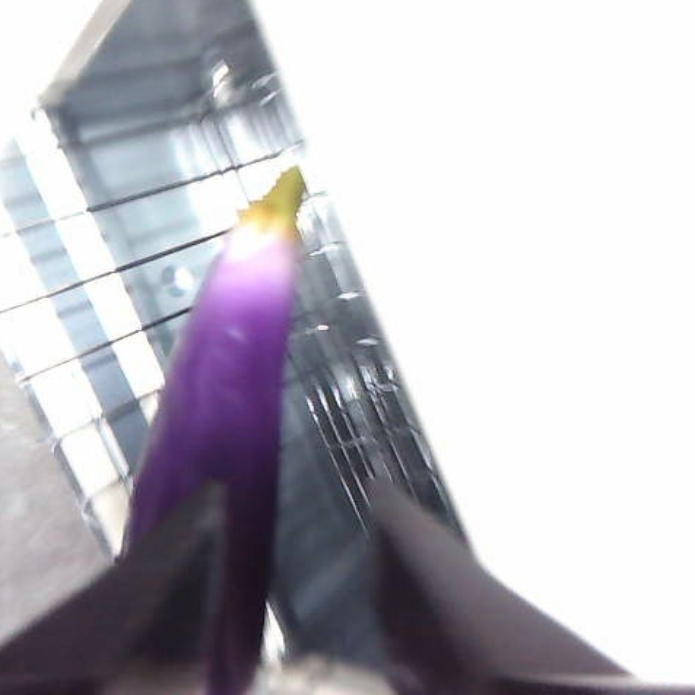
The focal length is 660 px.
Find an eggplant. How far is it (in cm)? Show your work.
Position in the image: (215, 425)
Edge pixels: (151, 422), (279, 433)
Size in pixels = √((279 − 151)² + (433 − 422)²) = 128 px
True size ≈ 2.5 cm
Depth = focal length × true size ÷ size in pixels = 660 × 2.5 ÷ 128 = 12.9 cm
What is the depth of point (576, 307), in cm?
17.5
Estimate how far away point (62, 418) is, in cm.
29.9
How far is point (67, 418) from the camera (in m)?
0.300
